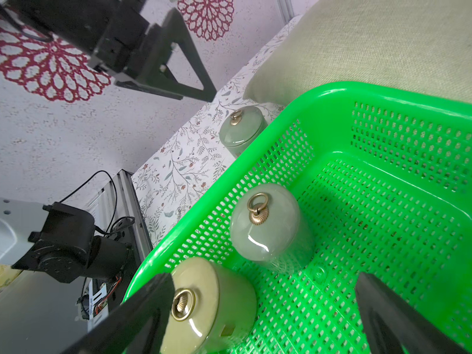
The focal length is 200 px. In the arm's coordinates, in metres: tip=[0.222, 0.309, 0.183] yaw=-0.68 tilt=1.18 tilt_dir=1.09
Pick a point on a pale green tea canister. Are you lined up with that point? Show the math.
Pale green tea canister: pixel (214, 304)
Where the gripper would land if lowered vertically: (331, 318)
Gap right in the image ≈ -0.088 m
Gap up in the image ≈ 0.006 m
Image right, in the arm's axes = (cos(yaw), sin(yaw)) = (cos(-0.68), sin(-0.68)) = (0.778, -0.629)
Image up, in the arm's axes = (-sin(yaw), cos(yaw)) = (0.629, 0.778)
Move = gap right × image right + gap up × image up = -0.088 × (0.778, -0.629) + 0.006 × (0.629, 0.778) = (-0.065, 0.060) m
Target = tip + move = (0.222, 0.309) + (-0.065, 0.060) = (0.157, 0.369) m
Length of the move = √((-0.065)² + 0.060²) = 0.088 m
Lined up (within 0.02 m)? 0.088 ≥ 0.02, so no
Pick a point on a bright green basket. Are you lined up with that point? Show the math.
Bright green basket: pixel (415, 176)
Where the gripper would land if lowered vertically: (331, 318)
Gap right in the image ≈ 0.128 m
Gap up in the image ≈ 0.129 m
Image right, in the arm's axes = (cos(yaw), sin(yaw)) = (cos(-0.68), sin(-0.68)) = (0.778, -0.629)
Image up, in the arm's axes = (-sin(yaw), cos(yaw)) = (0.629, 0.778)
Move = gap right × image right + gap up × image up = 0.128 × (0.778, -0.629) + 0.129 × (0.629, 0.778) = (0.181, 0.020) m
Target = tip + move = (0.222, 0.309) + (0.181, 0.020) = (0.403, 0.329) m
Length of the move = √(0.181² + 0.020²) = 0.182 m
Lined up (within 0.02 m)? 0.182 ≥ 0.02, so no
